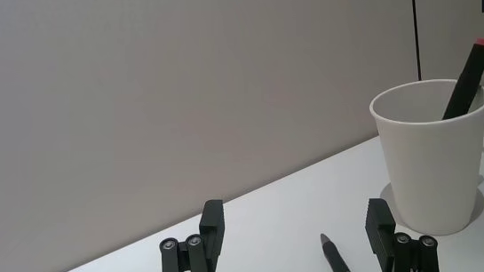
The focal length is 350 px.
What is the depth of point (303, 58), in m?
0.404
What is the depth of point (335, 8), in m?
0.399
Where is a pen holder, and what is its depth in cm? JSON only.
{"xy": [432, 154], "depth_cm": 25.1}
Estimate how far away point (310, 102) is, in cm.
42.7
